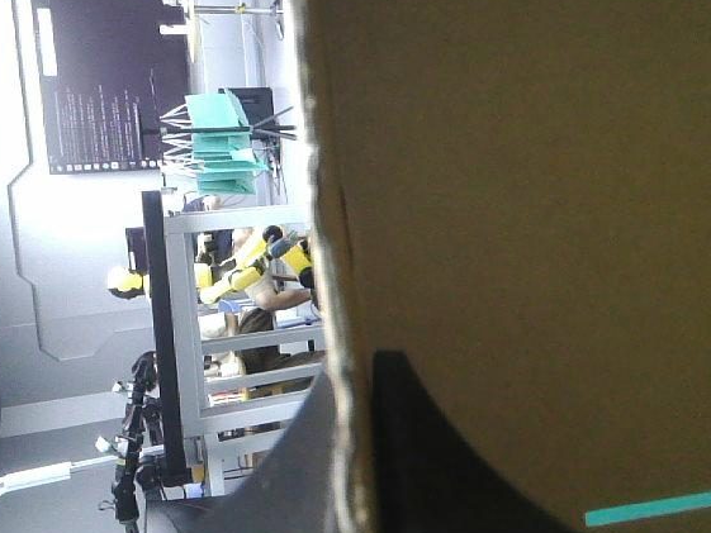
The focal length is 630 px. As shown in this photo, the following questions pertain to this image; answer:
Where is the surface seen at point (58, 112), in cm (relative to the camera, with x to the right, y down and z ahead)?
(-262.5, -137.6, 556.3)

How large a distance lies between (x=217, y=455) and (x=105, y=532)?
3596 mm

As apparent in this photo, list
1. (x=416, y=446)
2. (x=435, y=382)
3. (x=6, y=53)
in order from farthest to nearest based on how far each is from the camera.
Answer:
(x=6, y=53)
(x=435, y=382)
(x=416, y=446)

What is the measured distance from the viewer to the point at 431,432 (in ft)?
0.29

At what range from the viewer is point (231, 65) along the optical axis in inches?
229.56

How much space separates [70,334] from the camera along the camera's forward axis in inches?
243.77

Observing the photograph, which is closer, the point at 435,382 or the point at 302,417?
the point at 302,417

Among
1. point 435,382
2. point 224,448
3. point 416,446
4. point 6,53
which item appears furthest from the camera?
point 6,53

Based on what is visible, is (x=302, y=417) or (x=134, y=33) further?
(x=134, y=33)

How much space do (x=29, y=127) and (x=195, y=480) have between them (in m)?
4.62

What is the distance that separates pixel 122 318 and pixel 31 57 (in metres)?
2.52

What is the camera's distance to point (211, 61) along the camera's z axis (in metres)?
5.78

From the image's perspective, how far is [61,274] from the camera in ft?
19.63

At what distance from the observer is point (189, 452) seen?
2155mm

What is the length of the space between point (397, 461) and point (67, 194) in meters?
6.36

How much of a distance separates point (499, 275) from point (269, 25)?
614.8 cm

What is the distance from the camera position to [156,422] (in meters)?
2.58

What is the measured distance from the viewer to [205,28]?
18.752ft

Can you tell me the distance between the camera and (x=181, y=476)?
80.50 inches

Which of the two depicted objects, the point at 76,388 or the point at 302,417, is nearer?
the point at 302,417

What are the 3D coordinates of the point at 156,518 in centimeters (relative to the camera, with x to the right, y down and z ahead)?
(-57.8, 73.2, 188.7)

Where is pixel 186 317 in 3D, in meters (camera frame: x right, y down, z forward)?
(-0.531, 0.159, 1.997)

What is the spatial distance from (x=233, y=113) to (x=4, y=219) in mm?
2478
